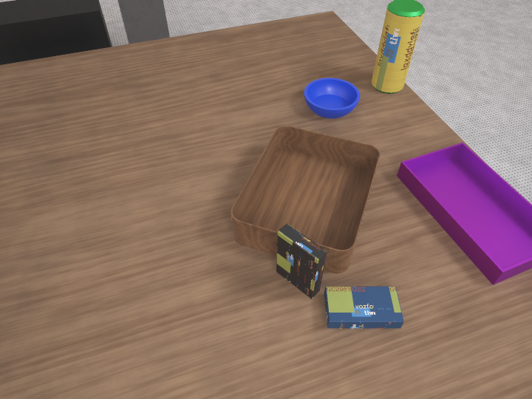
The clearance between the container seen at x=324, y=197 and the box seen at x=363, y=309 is 2.5 centimetres.
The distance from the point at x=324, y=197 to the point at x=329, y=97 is 21.7 centimetres.
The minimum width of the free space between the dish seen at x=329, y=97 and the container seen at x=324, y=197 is 7.9 centimetres.
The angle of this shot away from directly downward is 42°.
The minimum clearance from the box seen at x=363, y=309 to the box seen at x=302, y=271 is 0.5 centimetres.
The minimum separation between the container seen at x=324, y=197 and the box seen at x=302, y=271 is 0.8 centimetres.
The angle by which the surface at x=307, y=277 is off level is 90°.
